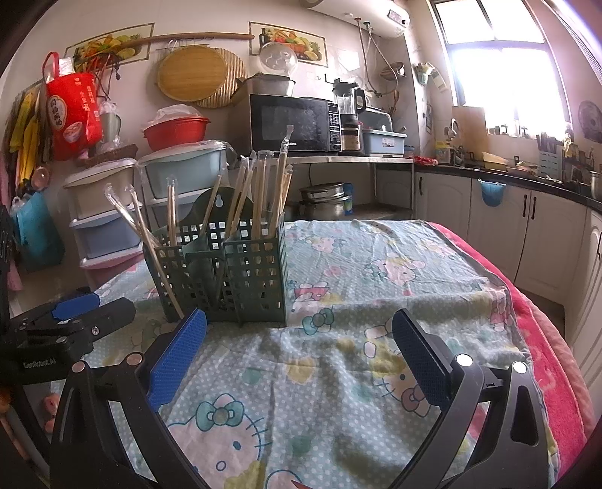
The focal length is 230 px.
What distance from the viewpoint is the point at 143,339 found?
0.226m

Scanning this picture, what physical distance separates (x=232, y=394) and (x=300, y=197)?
1259mm

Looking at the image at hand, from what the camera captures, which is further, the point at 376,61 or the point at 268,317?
the point at 376,61

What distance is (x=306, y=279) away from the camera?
362 millimetres

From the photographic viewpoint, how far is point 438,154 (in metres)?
1.564

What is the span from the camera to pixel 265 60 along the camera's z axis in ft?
3.360

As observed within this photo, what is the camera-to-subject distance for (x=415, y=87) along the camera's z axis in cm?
135.7

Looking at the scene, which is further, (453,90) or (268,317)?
(453,90)

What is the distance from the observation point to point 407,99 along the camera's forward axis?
1437 millimetres

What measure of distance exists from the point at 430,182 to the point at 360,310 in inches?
55.43

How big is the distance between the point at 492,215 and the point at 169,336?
58.76 inches

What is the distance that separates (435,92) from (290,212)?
5.628ft

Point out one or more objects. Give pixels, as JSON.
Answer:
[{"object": "microwave", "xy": [295, 121]}]

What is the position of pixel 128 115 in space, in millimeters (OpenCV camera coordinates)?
(-832, -644, 761)

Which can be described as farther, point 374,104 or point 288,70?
point 374,104

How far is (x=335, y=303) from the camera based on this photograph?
289mm

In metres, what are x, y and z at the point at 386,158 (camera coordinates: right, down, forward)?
(0.504, -0.512, 1.193)

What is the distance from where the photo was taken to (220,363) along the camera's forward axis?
0.202 metres
